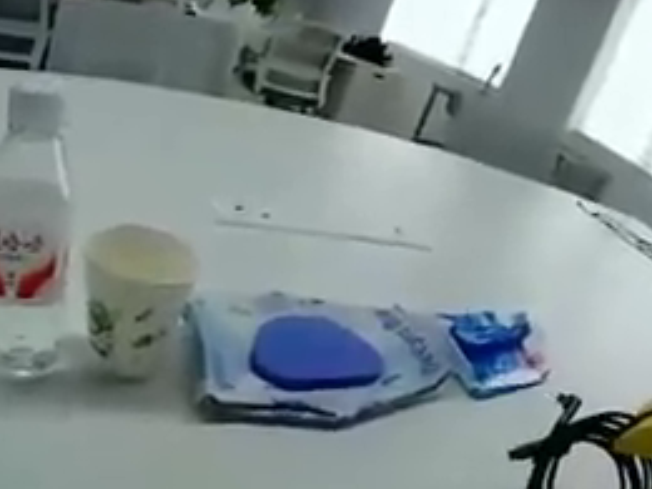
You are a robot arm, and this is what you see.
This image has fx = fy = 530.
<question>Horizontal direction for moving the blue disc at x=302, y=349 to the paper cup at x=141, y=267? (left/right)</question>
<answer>left</answer>
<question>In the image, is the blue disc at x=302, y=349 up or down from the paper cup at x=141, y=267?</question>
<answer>down</answer>
